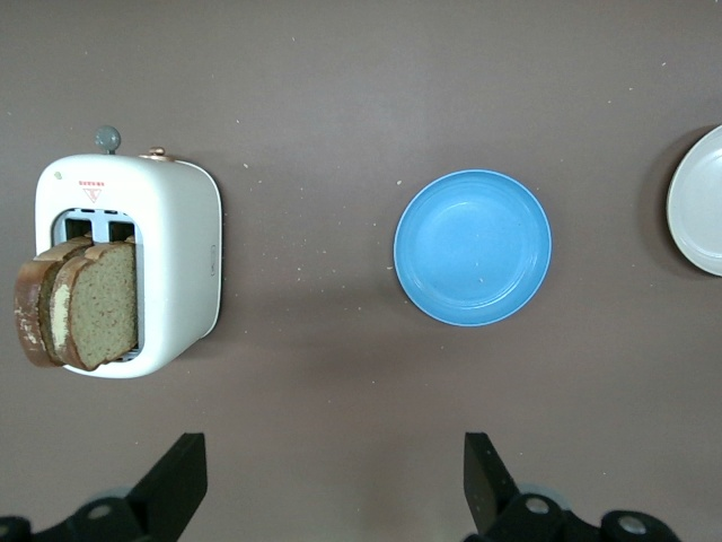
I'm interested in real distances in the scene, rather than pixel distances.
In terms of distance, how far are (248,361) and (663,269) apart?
57.4cm

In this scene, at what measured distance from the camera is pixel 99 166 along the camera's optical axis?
40.3cm

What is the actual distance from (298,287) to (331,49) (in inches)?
11.86

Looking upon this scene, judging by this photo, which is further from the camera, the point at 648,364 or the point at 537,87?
the point at 648,364

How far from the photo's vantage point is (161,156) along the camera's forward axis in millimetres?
511

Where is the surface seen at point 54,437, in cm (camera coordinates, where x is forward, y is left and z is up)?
(62.9, 45.0, -23.4)

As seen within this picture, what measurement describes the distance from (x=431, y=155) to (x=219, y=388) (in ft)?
1.408

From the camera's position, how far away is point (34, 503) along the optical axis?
25.56 inches

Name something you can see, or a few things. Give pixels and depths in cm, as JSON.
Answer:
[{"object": "white toaster", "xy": [174, 253], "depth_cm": 43.4}, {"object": "blue plate", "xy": [473, 248], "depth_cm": 56.7}]

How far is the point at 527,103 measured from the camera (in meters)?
0.542

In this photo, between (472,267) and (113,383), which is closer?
(472,267)

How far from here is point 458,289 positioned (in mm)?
575

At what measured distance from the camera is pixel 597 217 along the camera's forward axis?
1.859 feet

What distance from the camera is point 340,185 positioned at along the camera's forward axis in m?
0.561

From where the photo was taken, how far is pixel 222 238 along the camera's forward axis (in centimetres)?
57.4

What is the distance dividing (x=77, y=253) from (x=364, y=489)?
490 mm

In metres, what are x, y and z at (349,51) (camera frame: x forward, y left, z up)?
(0.532, 0.019, 0.275)

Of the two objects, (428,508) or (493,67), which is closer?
(493,67)
